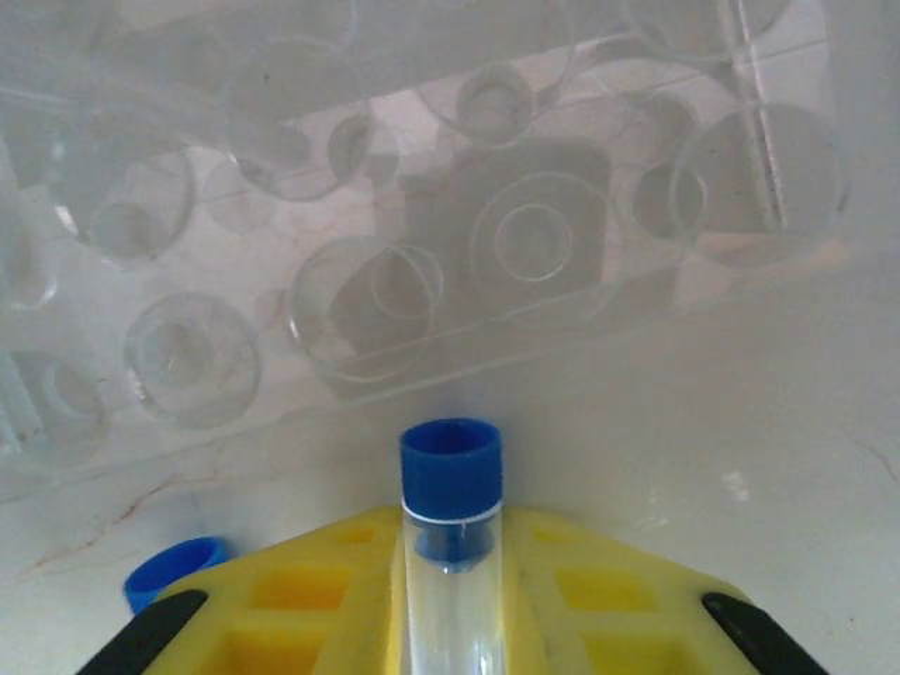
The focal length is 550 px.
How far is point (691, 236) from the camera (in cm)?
8.1
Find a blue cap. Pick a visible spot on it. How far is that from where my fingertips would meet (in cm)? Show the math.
Where the fingertips would meet: pixel (455, 535), depth: about 9.4 cm
Blue cap: pixel (452, 463), depth: about 7.8 cm
Forward = object depth - fingertip depth = 7.8 - 9.4 = -1.6 cm
Right of the fingertips: about -0.1 cm
Down from the fingertips: about -1.6 cm
Straight-line distance = sqrt(forward^2 + right^2 + down^2) = sqrt((-1.6)^2 + (-0.1)^2 + (-1.6)^2) = 2.3 cm
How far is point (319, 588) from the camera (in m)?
0.072
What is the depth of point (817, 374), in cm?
8.3
